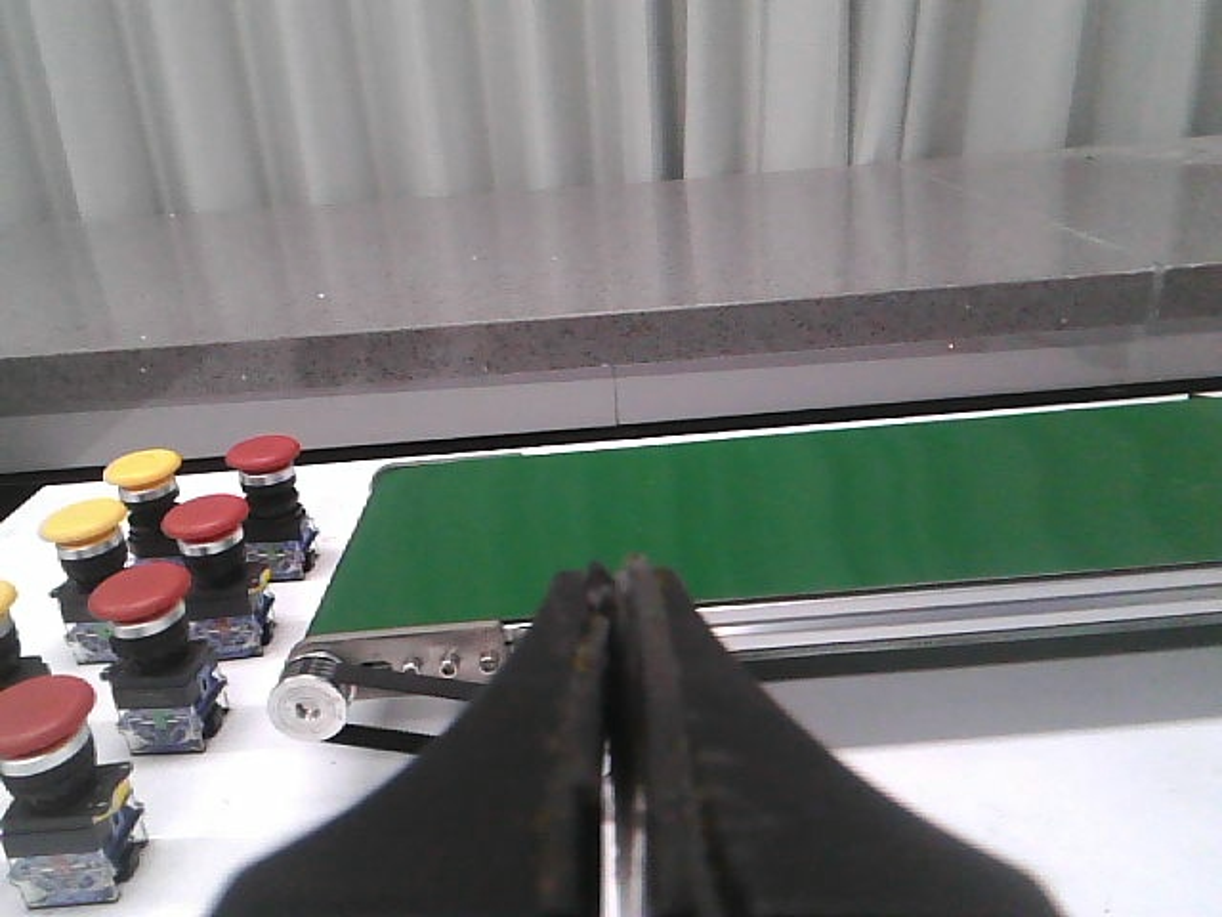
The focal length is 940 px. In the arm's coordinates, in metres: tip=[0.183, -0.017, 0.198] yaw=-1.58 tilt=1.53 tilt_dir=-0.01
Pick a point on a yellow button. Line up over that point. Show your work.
Yellow button: at (83, 524)
Going straight down, the gripper lands: below the picture
Error right in the picture ≈ -0.249 m
Error up in the picture ≈ 0.299 m
Picture right, in the arm's axes = (cos(yaw), sin(yaw)) = (cos(-1.58), sin(-1.58)) = (-0.009, -1.000)
Picture up, in the arm's axes = (-sin(yaw), cos(yaw)) = (1.000, -0.009)
Move = error right * picture right + error up * picture up = -0.249 * (-0.009, -1.000) + 0.299 * (1.000, -0.009) = (0.301, 0.246) m
Goal = tip + move = (0.183, -0.017) + (0.301, 0.246) = (0.484, 0.229) m
Length of the move = sqrt(0.301^2 + 0.246^2) = 0.389 m
Lined up to begin with (within 0.02 m)? 0.389 >= 0.02, so no
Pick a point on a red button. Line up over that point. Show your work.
Red button: at (44, 707)
Going straight down, the gripper lands: below the picture
Error right in the picture ≈ -0.192 m
Error up in the picture ≈ 0.163 m
Picture right, in the arm's axes = (cos(yaw), sin(yaw)) = (cos(-1.58), sin(-1.58)) = (-0.009, -1.000)
Picture up, in the arm's axes = (-sin(yaw), cos(yaw)) = (1.000, -0.009)
Move = error right * picture right + error up * picture up = -0.192 * (-0.009, -1.000) + 0.163 * (1.000, -0.009) = (0.165, 0.191) m
Goal = tip + move = (0.183, -0.017) + (0.165, 0.191) = (0.348, 0.174) m
Length of the move = sqrt(0.165^2 + 0.191^2) = 0.252 m
Lined up to begin with (within 0.02 m)? 0.252 >= 0.02, so no
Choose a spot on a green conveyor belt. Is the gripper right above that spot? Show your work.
Green conveyor belt: at (1100, 488)
Going straight down, the gripper lands: below the picture
Error right in the picture ≈ 0.214 m
Error up in the picture ≈ 0.278 m
Picture right, in the arm's axes = (cos(yaw), sin(yaw)) = (cos(-1.58), sin(-1.58)) = (-0.009, -1.000)
Picture up, in the arm's axes = (-sin(yaw), cos(yaw)) = (1.000, -0.009)
Move = error right * picture right + error up * picture up = 0.214 * (-0.009, -1.000) + 0.278 * (1.000, -0.009) = (0.276, -0.217) m
Goal = tip + move = (0.183, -0.017) + (0.276, -0.217) = (0.459, -0.234) m
Length of the move = sqrt(0.276^2 + (-0.217)^2) = 0.351 m
Lined up (within 0.02 m)? 0.351 >= 0.02, so no
